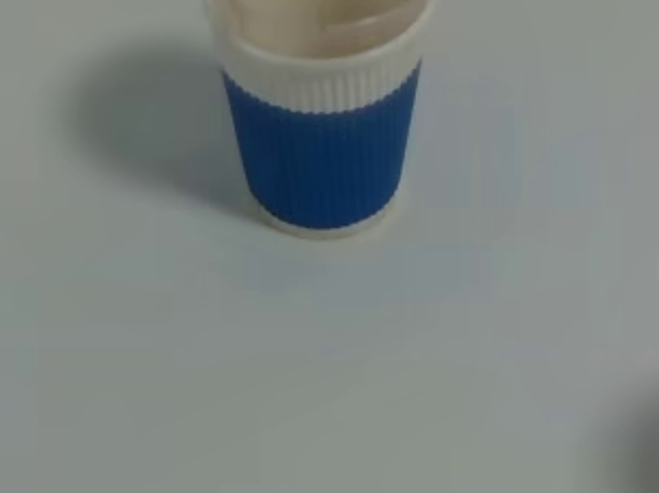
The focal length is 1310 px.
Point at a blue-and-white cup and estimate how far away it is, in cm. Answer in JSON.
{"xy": [319, 74], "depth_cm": 38.5}
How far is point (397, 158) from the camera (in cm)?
44.8
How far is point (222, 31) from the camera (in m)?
0.391
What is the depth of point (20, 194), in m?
0.483
